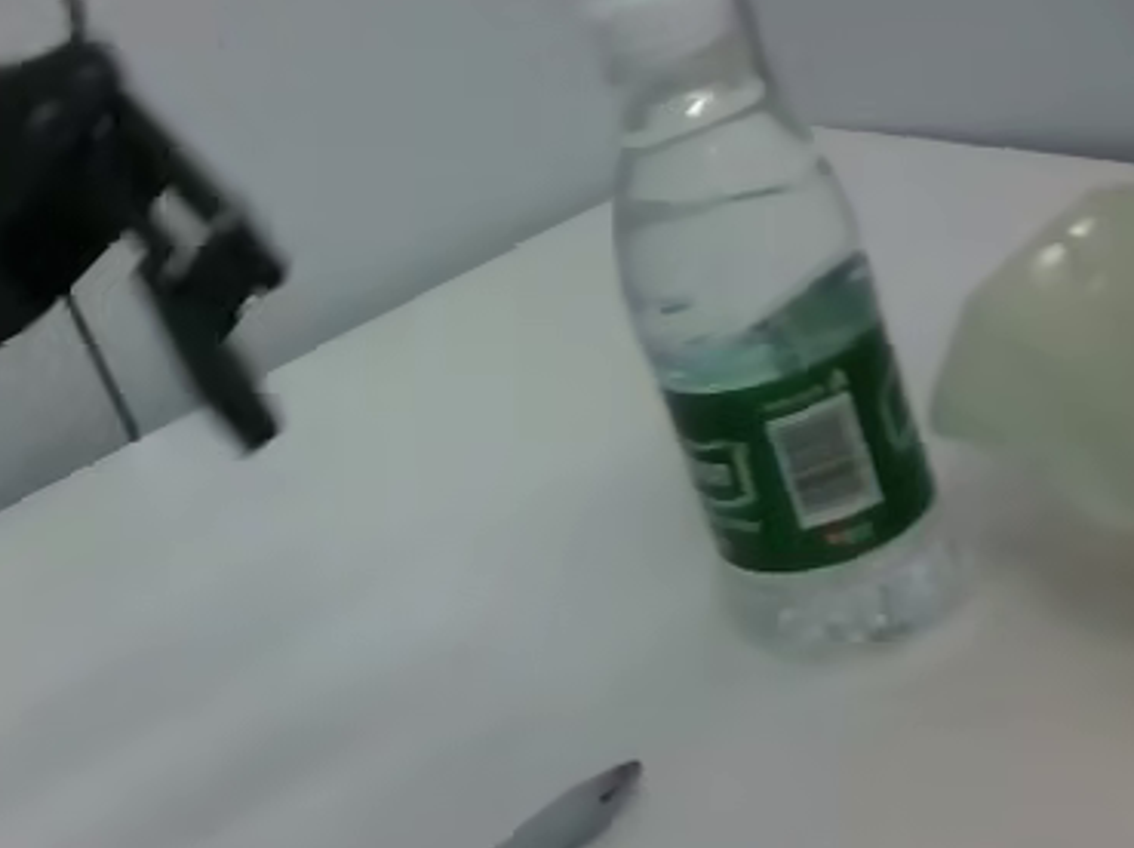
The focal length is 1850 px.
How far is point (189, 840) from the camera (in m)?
0.52
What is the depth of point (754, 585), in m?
0.48
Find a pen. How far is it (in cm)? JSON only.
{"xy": [576, 821], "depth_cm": 44.4}
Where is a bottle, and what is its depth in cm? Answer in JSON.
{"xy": [745, 278], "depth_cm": 44.2}
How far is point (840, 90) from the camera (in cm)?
86.9
